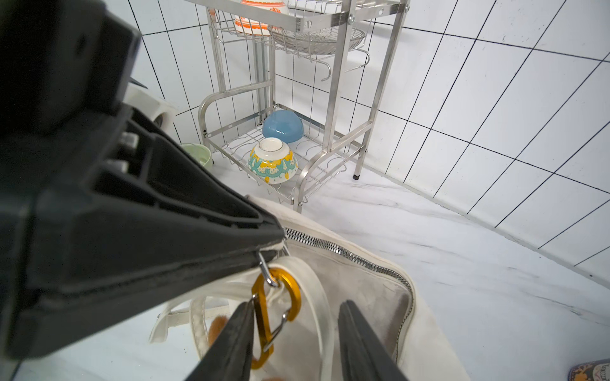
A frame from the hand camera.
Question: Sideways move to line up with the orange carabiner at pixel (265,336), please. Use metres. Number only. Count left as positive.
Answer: 0.014

